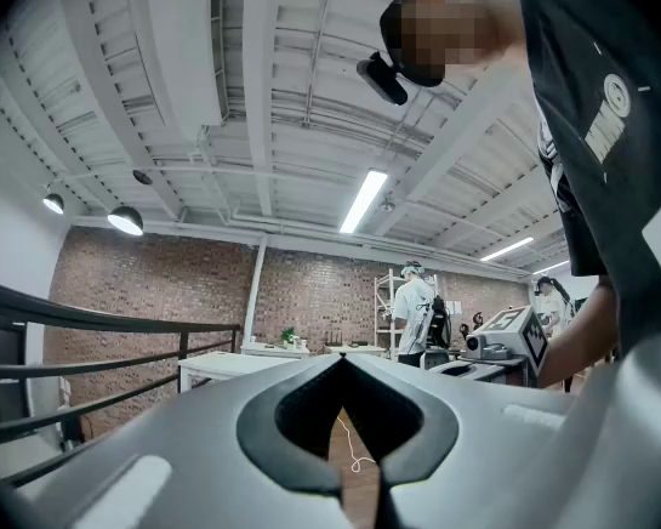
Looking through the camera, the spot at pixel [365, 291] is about 11 ft away.
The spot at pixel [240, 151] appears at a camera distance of 7 ft.
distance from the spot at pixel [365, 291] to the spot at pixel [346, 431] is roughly 8 ft
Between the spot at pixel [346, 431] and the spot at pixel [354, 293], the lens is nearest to the spot at pixel [346, 431].
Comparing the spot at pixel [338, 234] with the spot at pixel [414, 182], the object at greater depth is the spot at pixel [338, 234].
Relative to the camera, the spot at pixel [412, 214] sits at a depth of 10 ft.
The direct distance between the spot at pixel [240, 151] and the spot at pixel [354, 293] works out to 9 ft.
